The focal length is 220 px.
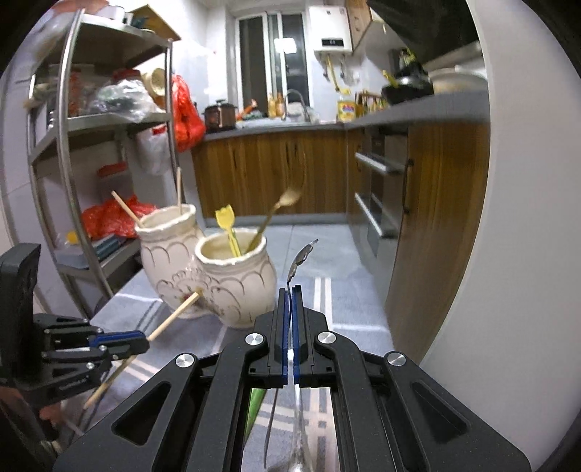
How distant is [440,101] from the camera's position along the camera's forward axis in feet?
0.849

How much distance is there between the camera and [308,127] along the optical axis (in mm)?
1422

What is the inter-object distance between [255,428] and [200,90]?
7.276 ft

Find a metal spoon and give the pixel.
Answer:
[301,256]

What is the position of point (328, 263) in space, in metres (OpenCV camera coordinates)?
(0.215, 0.136, 1.277)

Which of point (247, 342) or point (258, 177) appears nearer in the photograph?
point (247, 342)

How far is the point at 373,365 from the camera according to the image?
2.78 inches

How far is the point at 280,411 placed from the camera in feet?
0.505

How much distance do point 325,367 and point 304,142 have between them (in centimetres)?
159.5

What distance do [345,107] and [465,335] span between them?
1.872 meters

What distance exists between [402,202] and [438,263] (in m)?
0.252

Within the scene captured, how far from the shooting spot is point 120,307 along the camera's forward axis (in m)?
0.272

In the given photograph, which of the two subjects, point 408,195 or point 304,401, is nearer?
point 304,401

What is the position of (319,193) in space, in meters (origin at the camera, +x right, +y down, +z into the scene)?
(0.211, -0.351, 1.644)

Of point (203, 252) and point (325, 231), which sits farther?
point (325, 231)

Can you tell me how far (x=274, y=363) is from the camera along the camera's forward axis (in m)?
0.074

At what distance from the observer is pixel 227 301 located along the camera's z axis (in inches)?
8.59

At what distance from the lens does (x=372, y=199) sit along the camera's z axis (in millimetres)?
928
